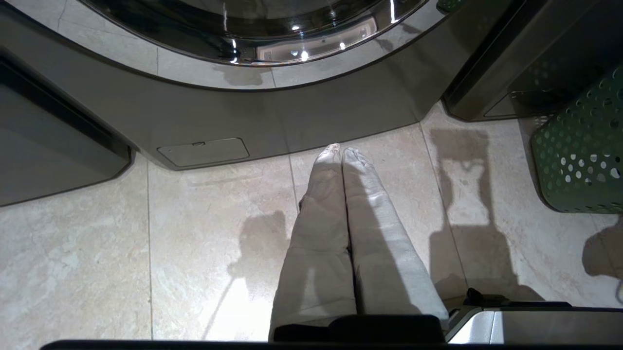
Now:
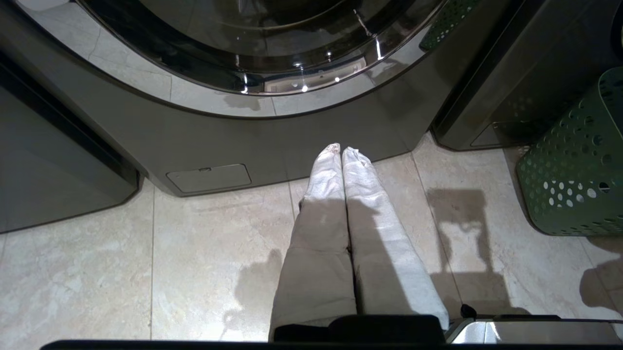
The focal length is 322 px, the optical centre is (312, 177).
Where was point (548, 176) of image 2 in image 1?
[567, 151]
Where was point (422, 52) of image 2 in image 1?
[441, 14]
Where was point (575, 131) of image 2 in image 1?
[605, 104]
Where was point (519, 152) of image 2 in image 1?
[535, 123]
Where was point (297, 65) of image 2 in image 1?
[295, 29]
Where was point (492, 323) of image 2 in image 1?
[500, 313]
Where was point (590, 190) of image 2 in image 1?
[613, 170]
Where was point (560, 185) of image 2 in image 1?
[580, 162]
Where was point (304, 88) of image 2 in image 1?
[304, 56]
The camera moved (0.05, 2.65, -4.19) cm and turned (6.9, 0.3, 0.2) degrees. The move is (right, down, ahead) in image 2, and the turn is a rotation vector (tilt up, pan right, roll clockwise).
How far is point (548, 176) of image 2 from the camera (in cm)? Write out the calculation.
Match in image 1: (567, 151)
Lens distortion: small
Without the rotation = (567, 151) rotated by (-6.9, -0.3, -0.2) degrees = (564, 189)
Disparity in x = 564 − 548 = 16 px
Pixels from centre = 564 − 312 = 252 px
Depth = (focal length × move right − pixels from centre × move ahead) ÷ disparity = (322 × 0.05 − 252 × (-4.19)) ÷ 16 = (16.1 − (-1055.88)) ÷ 16 = 1071.98 ÷ 16 = 67.0 cm
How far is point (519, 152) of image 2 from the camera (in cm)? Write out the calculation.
Match in image 1: (535, 123)
Lens distortion: small
Without the rotation = (535, 123) rotated by (-6.9, -0.3, -0.2) degrees = (530, 162)
Disparity in x = 530 − 519 = 11 px
Pixels from centre = 530 − 312 = 218 px
Depth = (focal length × move right − pixels from centre × move ahead) ÷ disparity = (322 × 0.05 − 218 × (-4.19)) ÷ 11 = (16.1 − (-913.42)) ÷ 11 = 929.52 ÷ 11 = 84.5 cm
